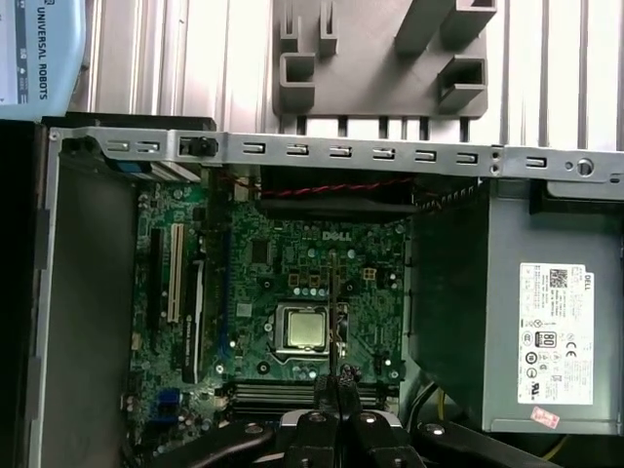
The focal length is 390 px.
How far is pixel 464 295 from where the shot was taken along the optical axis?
24.2 cm

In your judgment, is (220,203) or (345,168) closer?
(345,168)

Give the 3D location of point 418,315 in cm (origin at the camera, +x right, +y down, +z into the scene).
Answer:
(9.4, 6.6, 33.6)

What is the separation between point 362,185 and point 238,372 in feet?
0.734

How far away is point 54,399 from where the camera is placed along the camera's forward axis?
0.212 meters

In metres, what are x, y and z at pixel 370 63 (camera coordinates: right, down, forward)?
(0.057, -0.167, 0.367)

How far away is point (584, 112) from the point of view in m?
0.377

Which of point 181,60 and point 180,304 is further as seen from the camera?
point 181,60

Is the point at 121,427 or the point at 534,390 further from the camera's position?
the point at 121,427

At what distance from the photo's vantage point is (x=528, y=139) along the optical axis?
1.231 ft

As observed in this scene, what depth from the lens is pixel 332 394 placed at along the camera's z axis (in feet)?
0.470

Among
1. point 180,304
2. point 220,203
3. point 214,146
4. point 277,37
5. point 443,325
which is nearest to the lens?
point 214,146

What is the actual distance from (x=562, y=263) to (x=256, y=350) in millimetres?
247

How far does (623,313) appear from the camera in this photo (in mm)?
213

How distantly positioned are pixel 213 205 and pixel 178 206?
78 mm

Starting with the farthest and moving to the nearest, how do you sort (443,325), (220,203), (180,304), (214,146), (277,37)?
(277,37) → (180,304) → (220,203) → (443,325) → (214,146)

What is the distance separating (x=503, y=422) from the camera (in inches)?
8.28

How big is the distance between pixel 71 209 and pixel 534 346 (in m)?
0.274

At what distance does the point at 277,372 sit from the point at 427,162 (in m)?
0.237

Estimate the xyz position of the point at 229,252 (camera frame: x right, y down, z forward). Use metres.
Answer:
(-0.072, 0.011, 0.342)

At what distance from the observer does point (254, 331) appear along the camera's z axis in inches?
13.72

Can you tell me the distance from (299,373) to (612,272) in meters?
0.241

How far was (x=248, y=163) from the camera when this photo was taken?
19.5 centimetres
